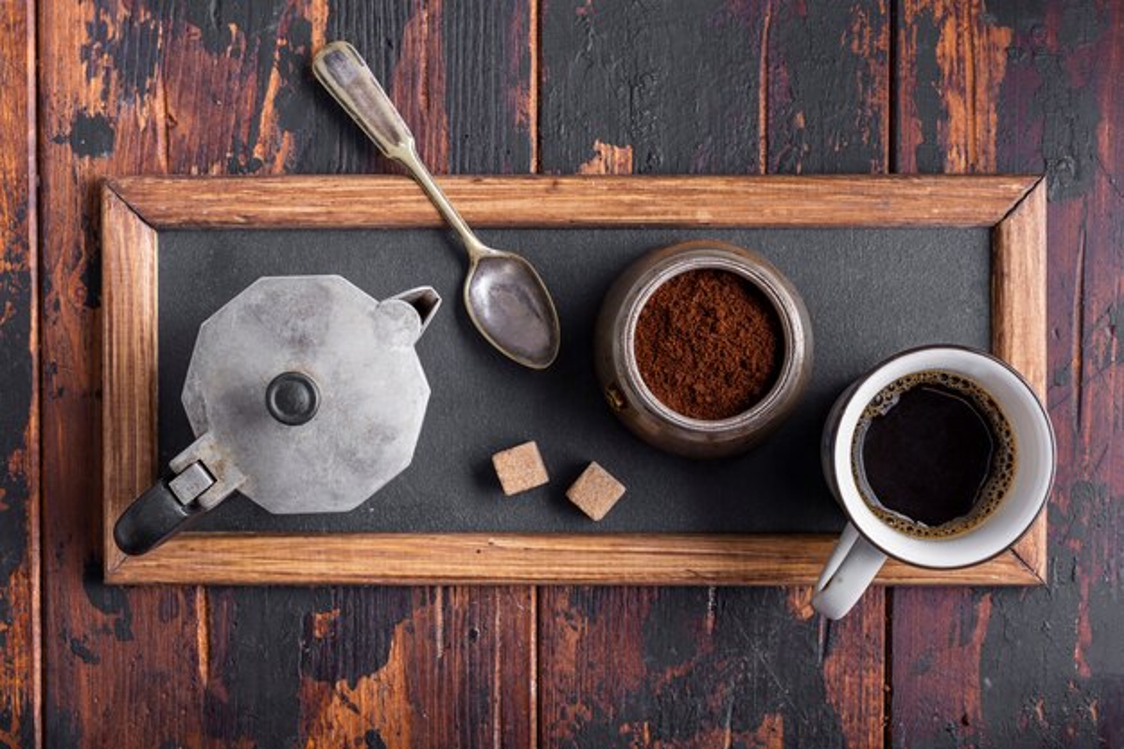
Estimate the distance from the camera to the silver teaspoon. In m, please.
0.566

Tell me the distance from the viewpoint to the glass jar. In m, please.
0.525

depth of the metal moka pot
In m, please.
0.493

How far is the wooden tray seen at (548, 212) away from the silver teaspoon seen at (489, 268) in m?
0.031

